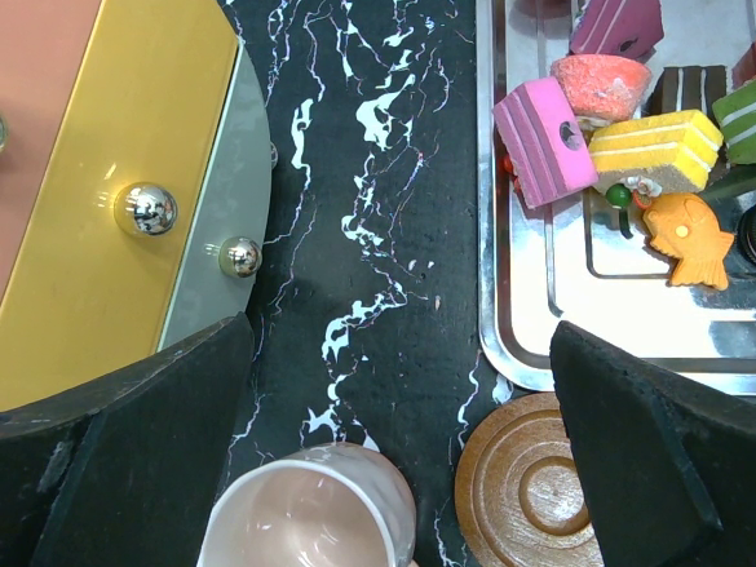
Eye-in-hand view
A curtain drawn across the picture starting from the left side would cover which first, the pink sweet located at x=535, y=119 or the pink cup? the pink cup
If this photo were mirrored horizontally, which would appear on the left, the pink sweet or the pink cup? the pink sweet
